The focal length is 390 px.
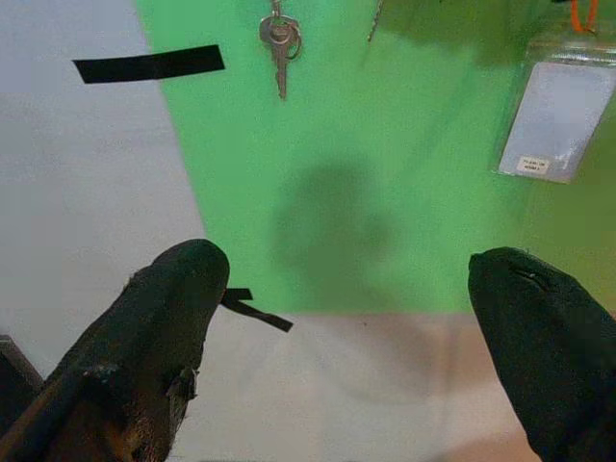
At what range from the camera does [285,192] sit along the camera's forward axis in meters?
0.32

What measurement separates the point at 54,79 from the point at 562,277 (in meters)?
0.34

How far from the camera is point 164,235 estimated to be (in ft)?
1.18

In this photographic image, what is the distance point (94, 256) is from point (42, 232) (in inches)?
1.97

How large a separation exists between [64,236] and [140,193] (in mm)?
100

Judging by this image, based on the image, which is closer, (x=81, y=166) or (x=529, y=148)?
(x=529, y=148)

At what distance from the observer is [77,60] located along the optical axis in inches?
10.78

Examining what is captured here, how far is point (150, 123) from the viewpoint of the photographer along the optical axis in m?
0.30

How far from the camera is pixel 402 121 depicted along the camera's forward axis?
0.925ft

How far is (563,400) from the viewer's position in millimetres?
64

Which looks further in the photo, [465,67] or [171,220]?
[171,220]

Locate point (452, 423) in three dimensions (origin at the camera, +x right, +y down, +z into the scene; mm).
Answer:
(176, 241, 491)

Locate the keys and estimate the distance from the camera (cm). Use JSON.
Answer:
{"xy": [280, 40], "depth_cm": 25.4}

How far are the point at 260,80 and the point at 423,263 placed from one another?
8.21 inches

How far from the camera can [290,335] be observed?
1.393 feet

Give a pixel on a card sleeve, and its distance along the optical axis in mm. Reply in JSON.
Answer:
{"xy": [556, 116], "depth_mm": 262}

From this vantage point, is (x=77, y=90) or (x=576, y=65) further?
(x=77, y=90)

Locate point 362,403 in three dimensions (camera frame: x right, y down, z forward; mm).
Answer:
(61, 211, 483)

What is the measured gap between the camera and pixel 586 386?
6.0 centimetres
